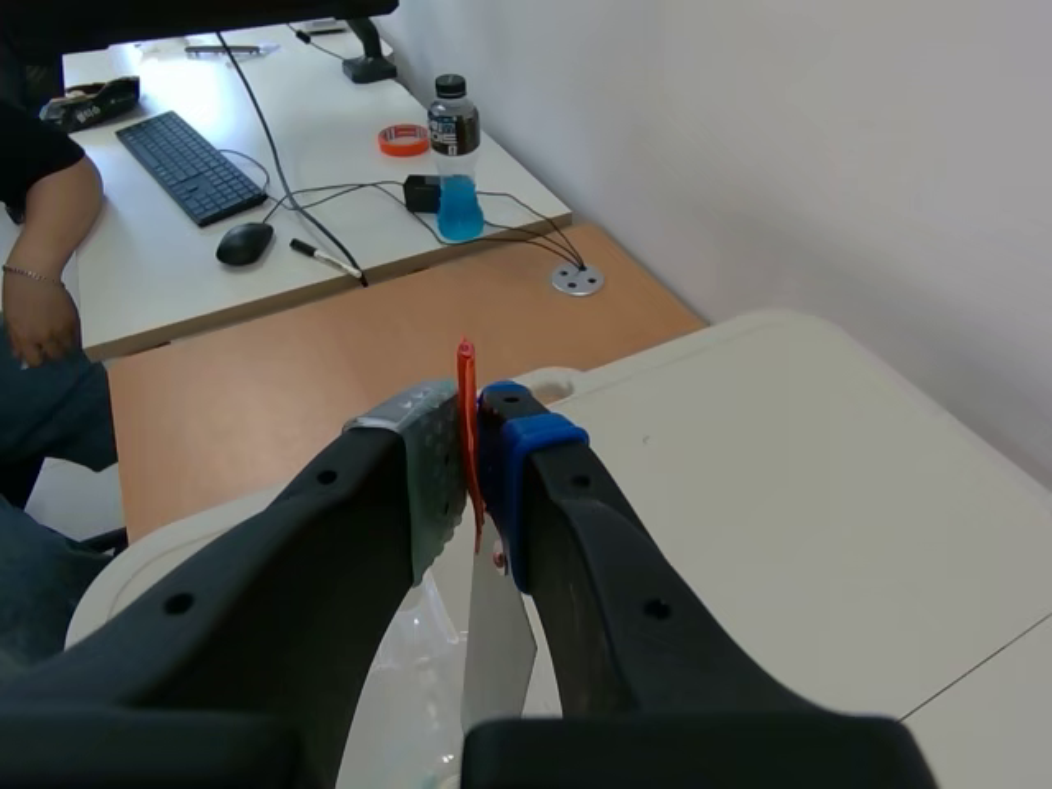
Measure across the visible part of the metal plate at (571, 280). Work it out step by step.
Real span ≈ 7.5 cm
Opposite edges: (551, 276), (603, 284)
Span in pixels = sqrt((603 - 551)^2 + (284 - 276)^2) = 53 px
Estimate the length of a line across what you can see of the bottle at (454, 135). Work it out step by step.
Real span ≈ 22.8 cm
Opposite edges: (449, 74), (465, 241)
Span in pixels = sqrt((465 - 449)^2 + (241 - 74)^2) = 168 px
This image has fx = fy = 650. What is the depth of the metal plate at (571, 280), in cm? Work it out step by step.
Depth = focal length * real span / span in pixels = 650 * 7.5 / 53 = 92.0 cm
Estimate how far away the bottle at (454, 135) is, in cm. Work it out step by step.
Depth = focal length * real span / span in pixels = 650 * 22.8 / 168 = 88.2 cm
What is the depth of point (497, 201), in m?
1.03
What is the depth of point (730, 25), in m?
0.65
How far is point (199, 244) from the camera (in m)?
0.93
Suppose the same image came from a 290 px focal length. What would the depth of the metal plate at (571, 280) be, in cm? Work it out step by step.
Depth = focal length * real span / span in pixels = 290 * 7.5 / 53 = 41.0 cm
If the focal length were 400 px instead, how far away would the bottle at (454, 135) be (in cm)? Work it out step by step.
Depth = focal length * real span / span in pixels = 400 * 22.8 / 168 = 54.3 cm
